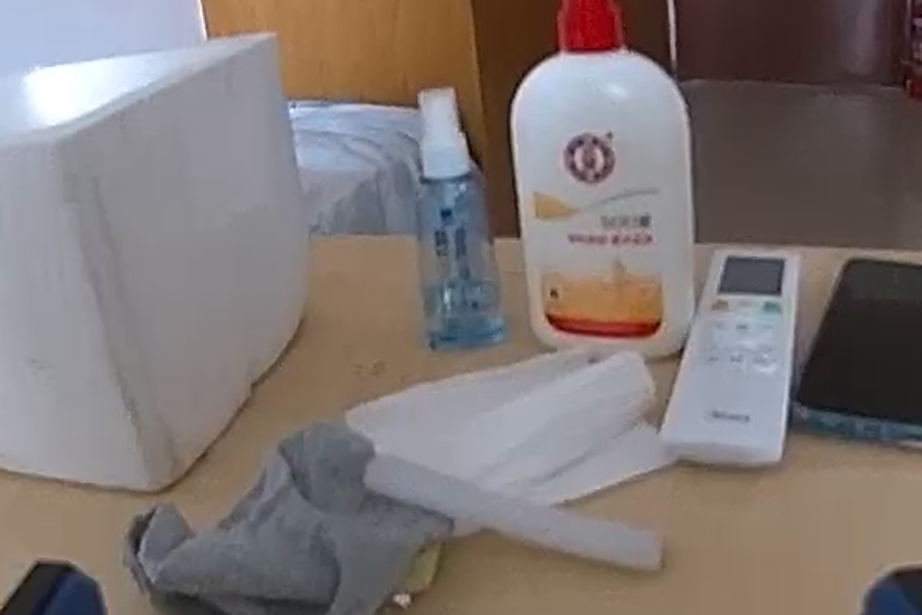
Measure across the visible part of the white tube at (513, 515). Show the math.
Actual span ≈ 10.9 cm
Edge pixels: (367, 473), (662, 558)
Span in the image = √((662 - 367)² + (558 - 473)²) = 307 px
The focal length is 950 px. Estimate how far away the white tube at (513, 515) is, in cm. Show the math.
Depth = focal length × actual span / span in the image = 950 × 10.9 / 307 = 33.7 cm
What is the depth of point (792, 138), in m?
3.227
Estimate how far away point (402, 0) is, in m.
1.737
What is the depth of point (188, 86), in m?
0.394
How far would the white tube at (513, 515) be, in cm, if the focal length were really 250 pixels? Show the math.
Depth = focal length × actual span / span in the image = 250 × 10.9 / 307 = 8.9 cm
